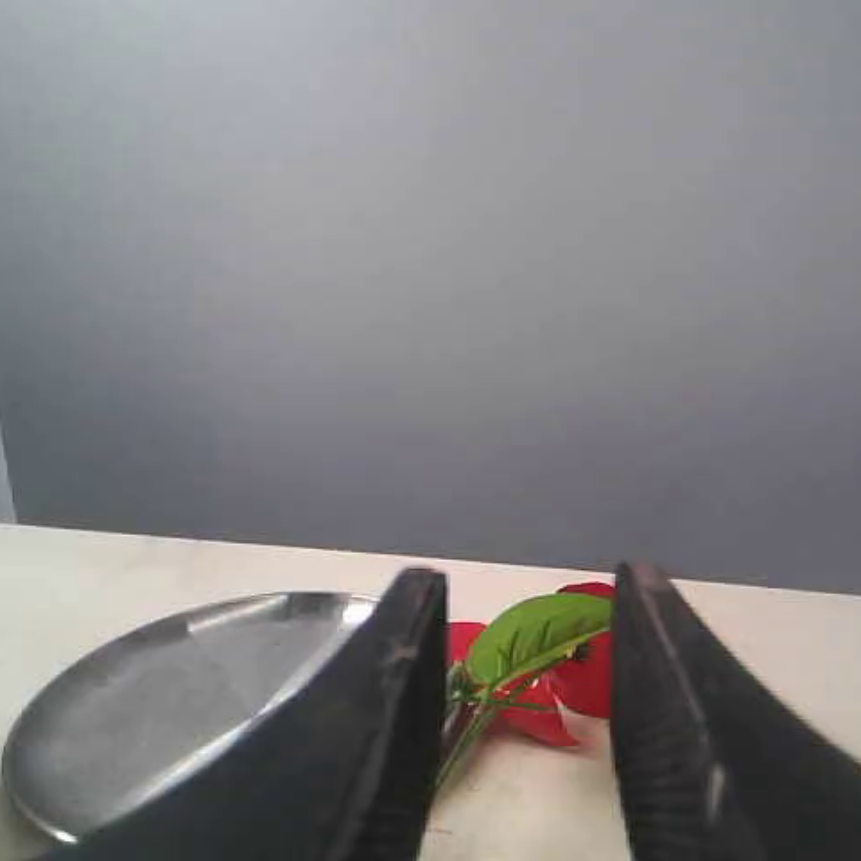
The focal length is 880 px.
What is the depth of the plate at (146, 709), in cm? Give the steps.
Actual size ≈ 24.5 cm
Edge pixels: (9, 792), (344, 593)
Size in pixels = √((344 - 9)² + (792 - 593)²) = 390 px
Depth = focal length · actual size / size in pixels = 880 · 24.5 / 390 = 55.3 cm
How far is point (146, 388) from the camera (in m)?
0.922
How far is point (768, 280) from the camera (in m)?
0.794
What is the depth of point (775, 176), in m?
0.770
